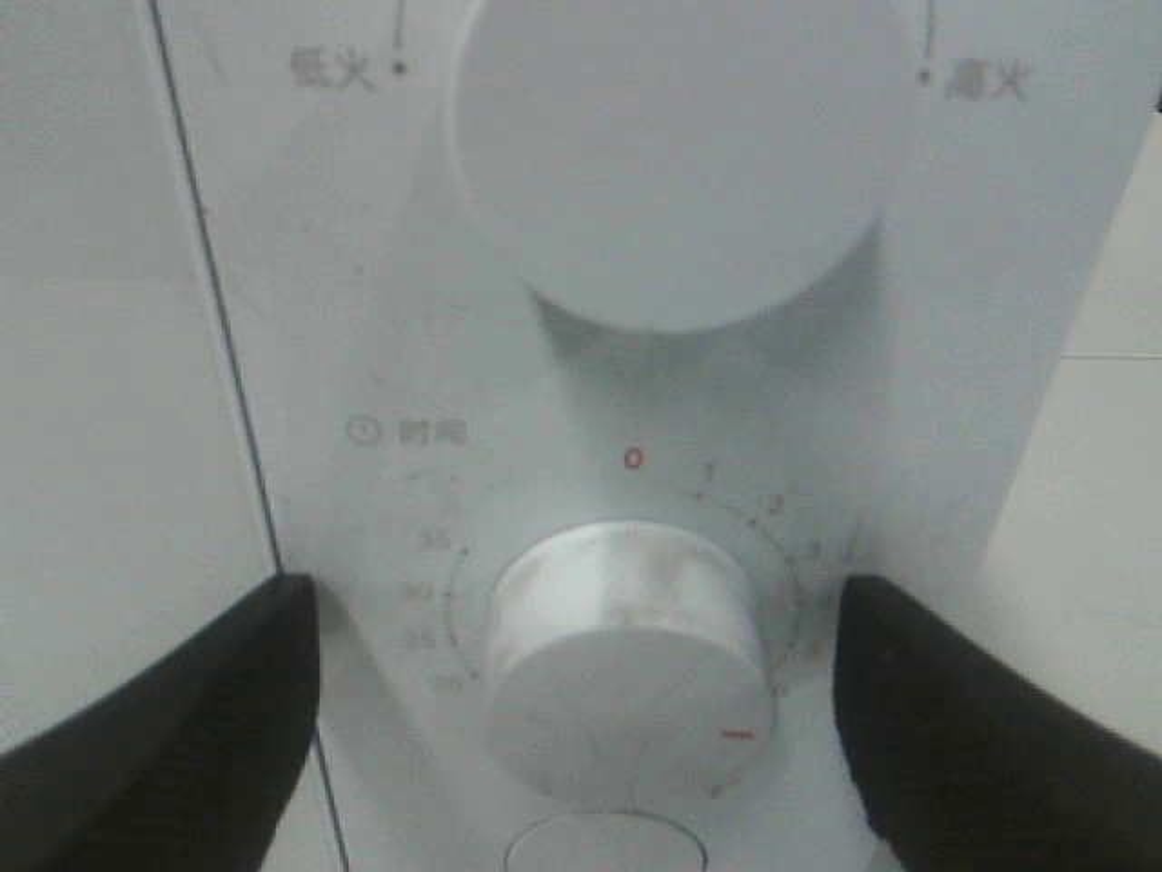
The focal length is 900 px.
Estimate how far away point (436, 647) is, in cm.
13.0
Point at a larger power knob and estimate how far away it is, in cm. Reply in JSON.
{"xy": [681, 153], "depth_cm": 7.2}
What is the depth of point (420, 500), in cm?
11.5
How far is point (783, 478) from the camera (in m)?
0.11
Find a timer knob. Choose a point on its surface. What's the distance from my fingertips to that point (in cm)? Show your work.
Where the fingertips would meet: pixel (581, 637), depth ≈ 12.0 cm
Timer knob: pixel (618, 656), depth ≈ 10.6 cm
Ahead = object depth - fingertip depth = 10.6 - 12.0 = -1.4 cm
Right of the fingertips ≈ 0.4 cm
Down from the fingertips ≈ -0.1 cm
Total distance = √(ahead² + right² + down²) = √((-1.4)² + 0.4² + (-0.1)²) = 1.5 cm
